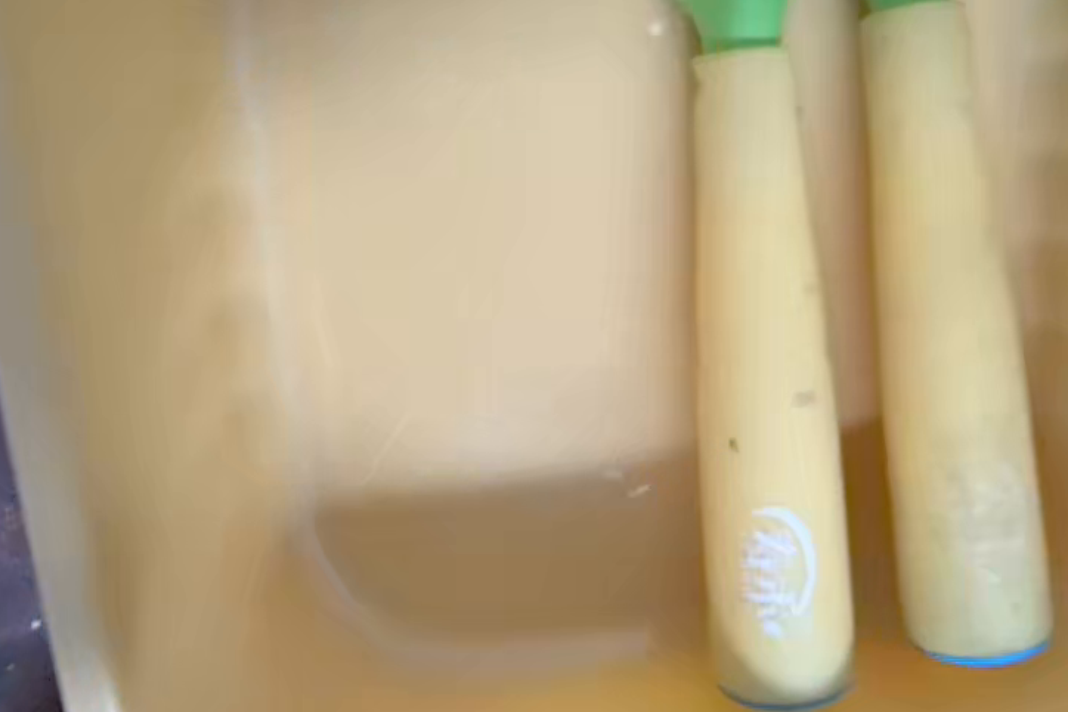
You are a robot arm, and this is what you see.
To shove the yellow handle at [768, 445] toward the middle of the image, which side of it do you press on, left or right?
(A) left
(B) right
B
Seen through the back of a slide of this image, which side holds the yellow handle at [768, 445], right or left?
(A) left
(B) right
A
